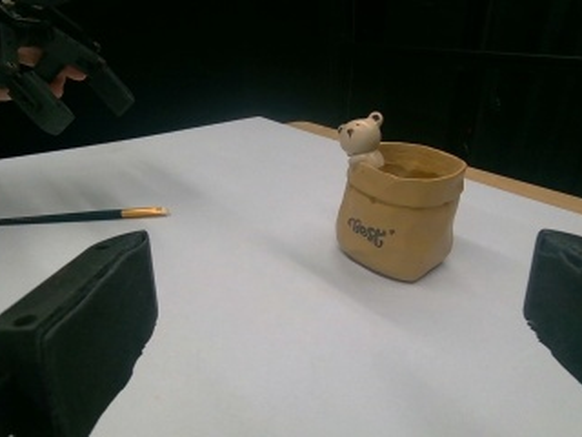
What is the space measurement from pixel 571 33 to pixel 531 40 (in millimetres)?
149

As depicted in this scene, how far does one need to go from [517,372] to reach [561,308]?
15.1cm

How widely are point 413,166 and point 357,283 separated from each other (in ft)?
0.33

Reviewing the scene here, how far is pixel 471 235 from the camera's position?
330 millimetres

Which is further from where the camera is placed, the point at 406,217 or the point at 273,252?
the point at 273,252

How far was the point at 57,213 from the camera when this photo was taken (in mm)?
373

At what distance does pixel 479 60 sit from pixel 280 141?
0.83 meters

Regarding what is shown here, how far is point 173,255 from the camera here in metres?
0.31

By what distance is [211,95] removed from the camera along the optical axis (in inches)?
54.92

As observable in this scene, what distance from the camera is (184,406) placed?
0.608 ft

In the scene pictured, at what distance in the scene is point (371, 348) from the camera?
218 millimetres

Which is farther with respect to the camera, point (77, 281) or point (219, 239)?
point (219, 239)

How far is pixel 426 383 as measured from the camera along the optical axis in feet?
0.64

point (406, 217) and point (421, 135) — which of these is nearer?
point (406, 217)

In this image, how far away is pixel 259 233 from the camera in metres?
0.34

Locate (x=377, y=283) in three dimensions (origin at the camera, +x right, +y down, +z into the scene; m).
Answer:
(0.060, 0.045, 0.272)

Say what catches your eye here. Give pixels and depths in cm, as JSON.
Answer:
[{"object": "tan sack-shaped pot", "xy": [401, 213], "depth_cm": 24.8}]

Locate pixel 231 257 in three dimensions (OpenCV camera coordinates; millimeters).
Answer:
(-45, 30, 302)
